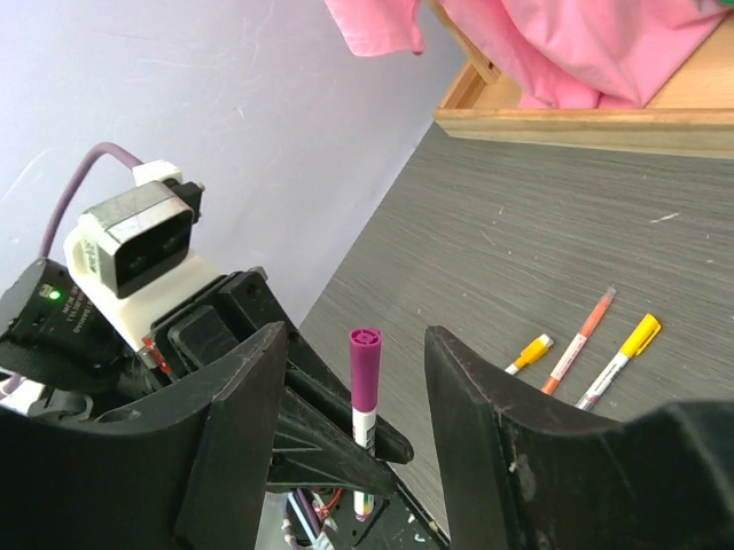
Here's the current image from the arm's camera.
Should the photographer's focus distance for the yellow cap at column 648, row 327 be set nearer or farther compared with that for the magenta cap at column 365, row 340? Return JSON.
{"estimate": "farther"}
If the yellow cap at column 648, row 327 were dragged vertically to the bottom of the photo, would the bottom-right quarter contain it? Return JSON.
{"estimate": "yes"}
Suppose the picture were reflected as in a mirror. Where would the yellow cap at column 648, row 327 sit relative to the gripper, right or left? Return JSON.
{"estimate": "left"}
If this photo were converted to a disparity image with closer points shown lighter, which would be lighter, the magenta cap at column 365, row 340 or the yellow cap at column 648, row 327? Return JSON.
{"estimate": "the magenta cap"}
